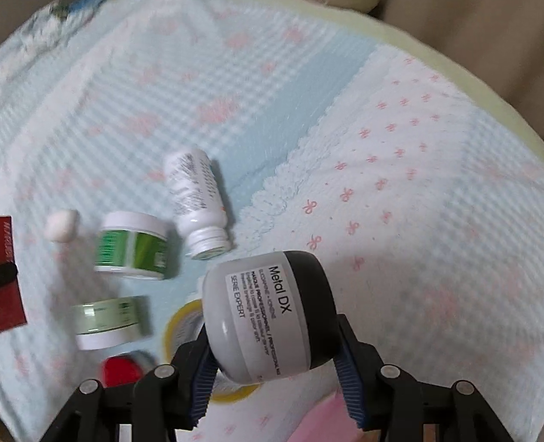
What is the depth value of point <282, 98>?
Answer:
Point <282, 98> has a depth from the camera of 0.299 m.
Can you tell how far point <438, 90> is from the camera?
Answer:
The distance from the camera to point <438, 90> is 0.296 m.
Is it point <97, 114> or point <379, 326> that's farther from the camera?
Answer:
From the camera's viewpoint, the farther of point <97, 114> and point <379, 326> is point <97, 114>.
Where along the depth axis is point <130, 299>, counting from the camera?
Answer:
From the viewpoint of this photo, point <130, 299> is 0.223 m away.
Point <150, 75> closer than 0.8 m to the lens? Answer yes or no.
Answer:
yes
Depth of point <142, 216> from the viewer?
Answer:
From the lens, point <142, 216> is about 0.215 m away.
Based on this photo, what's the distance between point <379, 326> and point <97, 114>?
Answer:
Between point <379, 326> and point <97, 114>, the distance is 0.467 m.
